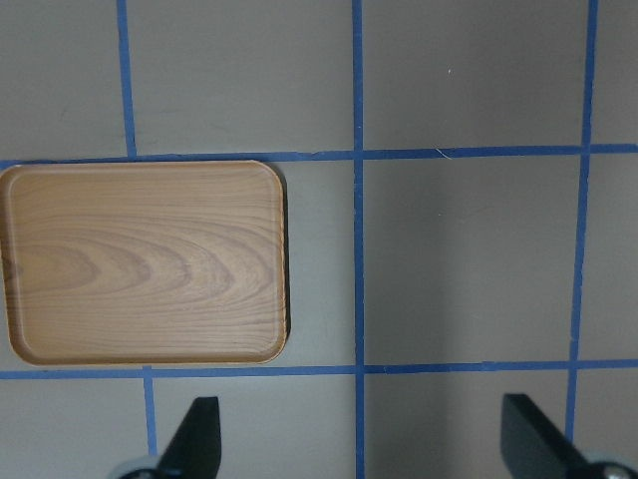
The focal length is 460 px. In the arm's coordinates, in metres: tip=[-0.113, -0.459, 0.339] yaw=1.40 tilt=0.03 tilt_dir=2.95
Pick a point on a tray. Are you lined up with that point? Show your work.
Tray: pixel (138, 263)
Going straight down, the gripper lands at: (335, 266)
Offset right in the image ~ -0.217 m
Offset up in the image ~ 0.006 m
Image right, in the arm's axes = (cos(yaw), sin(yaw)) = (cos(1.40), sin(1.40)) = (0.170, 0.985)
Image up, in the arm's axes = (-sin(yaw), cos(yaw)) = (-0.985, 0.170)
Move = offset right * image right + offset up * image up = -0.217 * (0.170, 0.985) + 0.006 * (-0.985, 0.170) = (-0.043, -0.213) m
Target = tip + move = (-0.113, -0.459) + (-0.043, -0.213) = (-0.156, -0.672) m
Distance to move = sqrt((-0.043)**2 + (-0.213)**2) = 0.217 m
Lined up (within 0.02 m)? 0.217 >= 0.02, so no
